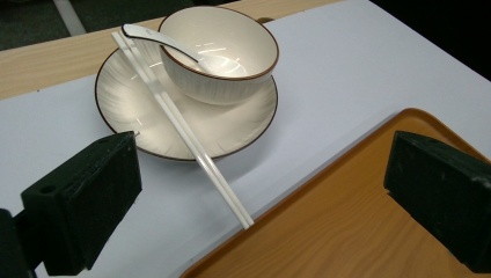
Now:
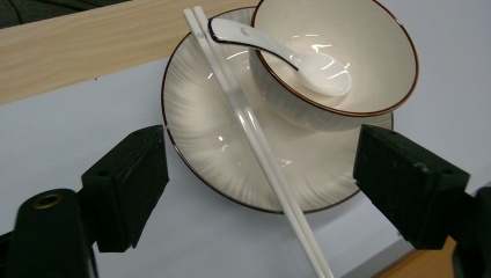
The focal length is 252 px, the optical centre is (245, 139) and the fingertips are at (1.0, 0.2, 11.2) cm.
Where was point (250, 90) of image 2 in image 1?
[171, 88]
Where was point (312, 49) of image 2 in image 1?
[212, 53]
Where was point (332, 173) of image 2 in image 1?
[238, 137]
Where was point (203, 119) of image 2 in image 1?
[133, 111]
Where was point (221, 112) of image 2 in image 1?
[148, 104]
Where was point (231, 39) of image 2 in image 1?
[138, 35]
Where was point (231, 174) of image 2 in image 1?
[159, 143]
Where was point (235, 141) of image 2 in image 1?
[161, 124]
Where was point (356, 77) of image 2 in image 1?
[246, 67]
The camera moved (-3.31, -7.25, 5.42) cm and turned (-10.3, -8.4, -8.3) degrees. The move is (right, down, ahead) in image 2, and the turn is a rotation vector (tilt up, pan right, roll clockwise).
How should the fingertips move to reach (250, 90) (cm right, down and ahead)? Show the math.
In image 1: (171, 88)
Lens distortion: small
Without the rotation = (171, 88) rotated by (10.3, 8.4, 8.3) degrees = (218, 33)
Shift in y = 33 - 90 = -57 px
Pixels from centre = 33 - 139 = -106 px
Depth = (focal length * move down - pixels from centre * move ahead) / shift = (252 * (-7.25) - (-106) * 5.42) / (-57) = (-1827 - (-574.52)) / (-57) = -1252.48 / (-57) = 22.0 cm
Right of the camera = (x - centre x) * depth / focal length = (250 - 245) * 22.0 / 252 = 0.4 cm
Down from the camera = (y - centre y) * depth / focal length = (90 - 139) * 22.0 / 252 = -4.3 cm
From the fingertips = (right, down, depth) - fingertips = (0.4, -4.3, 22.0) - (1.0, 0.2, 11.2) = (-0.6, -4.5, 10.8) cm
If I closed now, would that point be between the fingertips? no
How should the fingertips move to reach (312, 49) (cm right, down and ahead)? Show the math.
In image 1: (212, 53)
Lens distortion: small
Without the rotation = (212, 53) rotated by (10.3, 8.4, 8.3) degrees = (265, -2)
Shift in y = -2 - 49 = -51 px
Pixels from centre = -2 - 139 = -141 px
Depth = (focal length * move down - pixels from centre * move ahead) / shift = (252 * (-7.25) - (-141) * 5.42) / (-51) = (-1827 - (-764.22)) / (-51) = -1062.78 / (-51) = 20.8 cm
Right of the camera = (x - centre x) * depth / focal length = (312 - 245) * 20.8 / 252 = 5.5 cm
Down from the camera = (y - centre y) * depth / focal length = (49 - 139) * 20.8 / 252 = -7.4 cm
From the fingertips = (right, down, depth) - fingertips = (5.5, -7.4, 20.8) - (1.0, 0.2, 11.2) = (4.5, -7.6, 9.6) cm
If I closed now, would that point be between the fingertips? no
